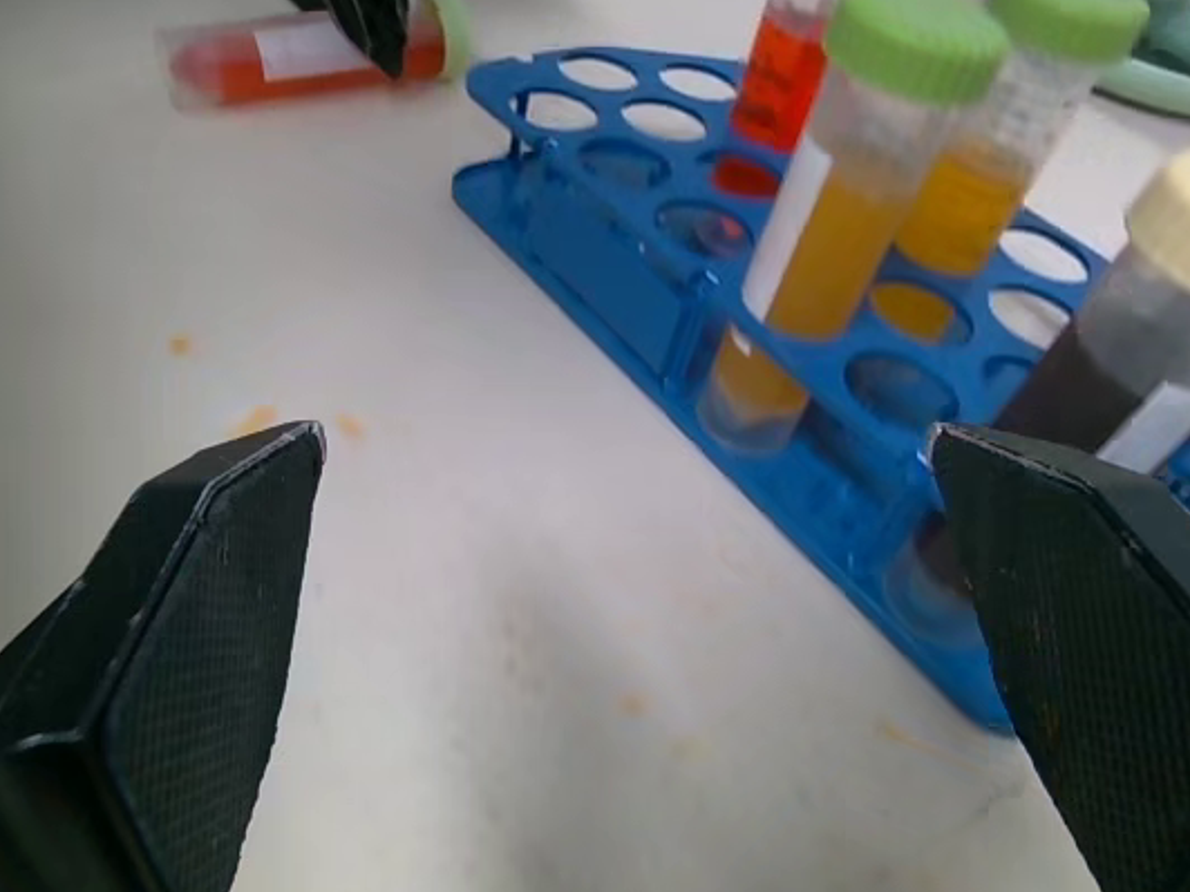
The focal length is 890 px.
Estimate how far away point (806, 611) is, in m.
0.22
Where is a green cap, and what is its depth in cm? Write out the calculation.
Pixel: (920, 41)
Endpoints: (840, 4), (995, 75)
Size in pixels = sqrt((995 - 840)^2 + (75 - 4)^2) = 170 px
Actual size: about 3.4 cm
Distance = focal length * actual size / size in pixels = 890 * 3.4 / 170 = 17.8 cm
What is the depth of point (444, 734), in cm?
18.4
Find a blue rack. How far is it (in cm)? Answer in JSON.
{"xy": [596, 202], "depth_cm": 25.8}
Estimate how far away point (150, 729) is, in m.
0.06
